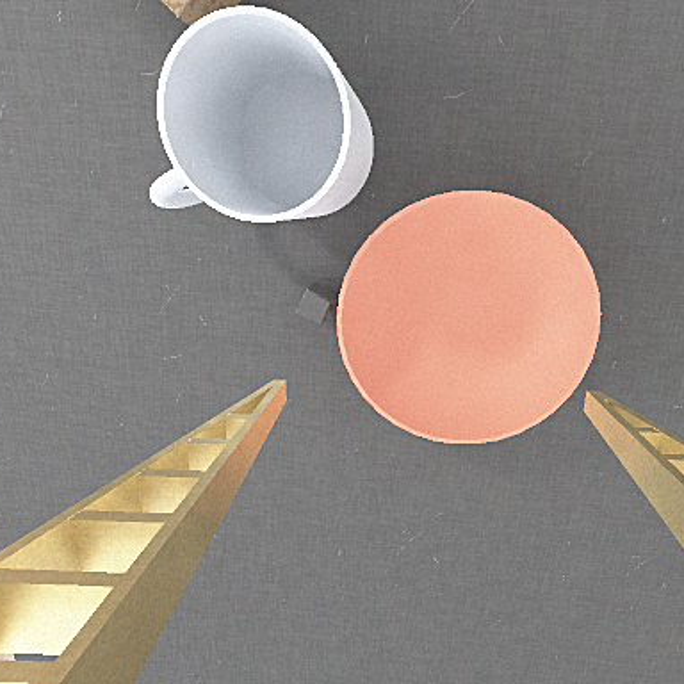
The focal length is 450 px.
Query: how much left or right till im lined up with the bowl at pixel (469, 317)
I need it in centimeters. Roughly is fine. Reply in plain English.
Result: The side-to-side move that centers the gripper on the bowl at pixel (469, 317) is 4 centimeters to the right.
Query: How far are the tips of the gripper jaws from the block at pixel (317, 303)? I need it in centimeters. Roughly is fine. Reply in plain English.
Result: Distance from the claw tips to the block at pixel (317, 303) is estimated at 18 centimeters.
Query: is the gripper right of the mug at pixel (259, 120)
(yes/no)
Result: yes
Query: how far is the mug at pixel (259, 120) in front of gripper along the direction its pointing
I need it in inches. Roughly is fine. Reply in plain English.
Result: In the gripper's forward direction, the gap from the tips to the mug at pixel (259, 120) measures 8 inches.
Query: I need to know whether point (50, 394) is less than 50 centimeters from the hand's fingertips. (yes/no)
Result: yes
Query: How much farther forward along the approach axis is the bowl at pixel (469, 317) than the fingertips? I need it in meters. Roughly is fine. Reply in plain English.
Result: Only counting the approach direction, the bowl at pixel (469, 317) is forward of the fingertip plane by 0.19 meters.
